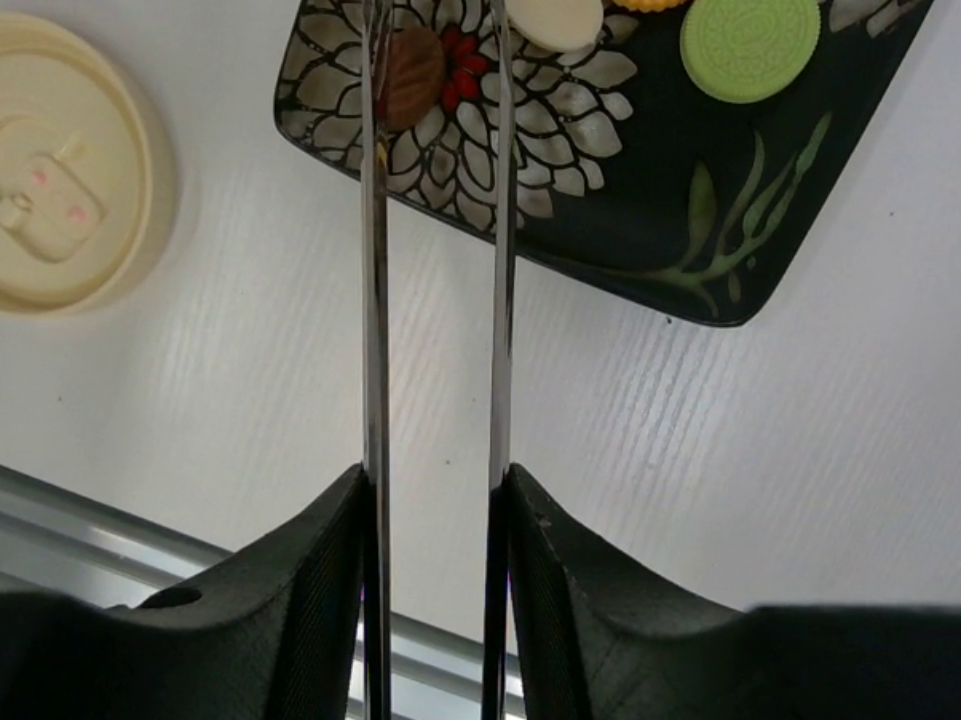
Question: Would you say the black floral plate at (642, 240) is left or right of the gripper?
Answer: Right

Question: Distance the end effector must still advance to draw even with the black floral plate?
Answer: Around 10.8 cm

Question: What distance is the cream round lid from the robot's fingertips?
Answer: Around 22.8 cm

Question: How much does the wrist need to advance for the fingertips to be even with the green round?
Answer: Around 14.7 cm

